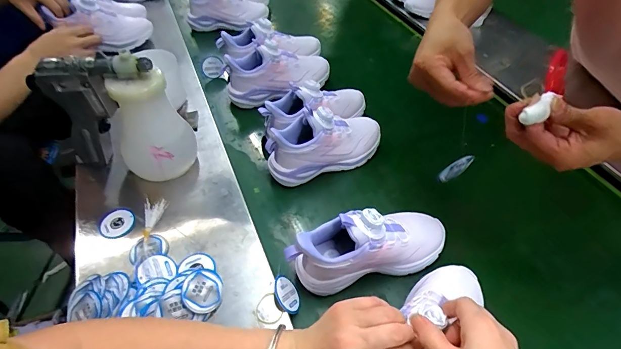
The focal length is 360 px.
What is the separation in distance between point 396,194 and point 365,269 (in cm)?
17.7

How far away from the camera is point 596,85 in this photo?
698 mm

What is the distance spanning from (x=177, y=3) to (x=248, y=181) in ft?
1.78

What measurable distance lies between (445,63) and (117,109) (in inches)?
16.86

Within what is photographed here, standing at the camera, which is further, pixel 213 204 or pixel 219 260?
pixel 213 204

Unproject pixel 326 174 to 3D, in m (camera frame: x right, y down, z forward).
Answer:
(0.027, 0.000, 0.604)

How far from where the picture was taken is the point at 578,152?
1.185 feet

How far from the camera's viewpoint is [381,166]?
60.7 centimetres

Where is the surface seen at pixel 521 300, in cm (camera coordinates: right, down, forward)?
(28.2, 16.8, 47.7)

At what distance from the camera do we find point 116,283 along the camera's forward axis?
431 mm

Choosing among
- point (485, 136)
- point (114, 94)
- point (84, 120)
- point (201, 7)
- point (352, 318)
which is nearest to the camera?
point (352, 318)

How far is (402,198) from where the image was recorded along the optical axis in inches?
23.00

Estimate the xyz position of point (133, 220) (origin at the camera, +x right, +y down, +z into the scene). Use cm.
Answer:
(-25.3, 6.6, 51.0)

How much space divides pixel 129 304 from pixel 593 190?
70.1cm

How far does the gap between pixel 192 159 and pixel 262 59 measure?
0.774 ft

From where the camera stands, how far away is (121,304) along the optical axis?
41.8cm

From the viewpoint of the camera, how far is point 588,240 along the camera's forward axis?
52.4 centimetres

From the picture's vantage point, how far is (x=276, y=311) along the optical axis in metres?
0.43

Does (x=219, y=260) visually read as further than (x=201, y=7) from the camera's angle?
No

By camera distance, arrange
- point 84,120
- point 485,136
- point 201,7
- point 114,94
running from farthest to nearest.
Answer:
point 201,7, point 485,136, point 84,120, point 114,94

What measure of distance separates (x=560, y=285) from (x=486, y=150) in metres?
0.25

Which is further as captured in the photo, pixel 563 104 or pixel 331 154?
pixel 331 154

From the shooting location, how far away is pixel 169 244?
1.625ft
